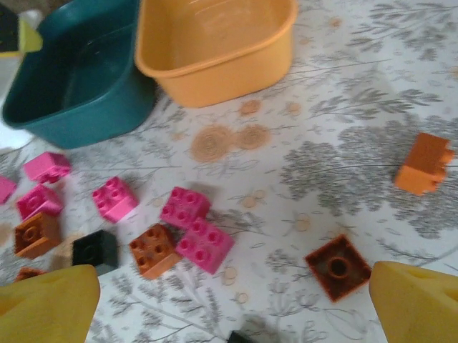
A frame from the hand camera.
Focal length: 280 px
(1) Which border of the image, right or left, is nearer to the teal tray seen at [80, 93]?
Solution: left
(2) To widen the gap between the orange lego seen at [422, 171] and the black block seen at [96, 249], which way in the picture should the orange lego seen at [422, 171] be slid, right or left?
Solution: right
(3) To make the orange lego seen at [422, 171]'s bounding box enclose the black block seen at [96, 249] as well, do you extend it on the right or left side?
Solution: left
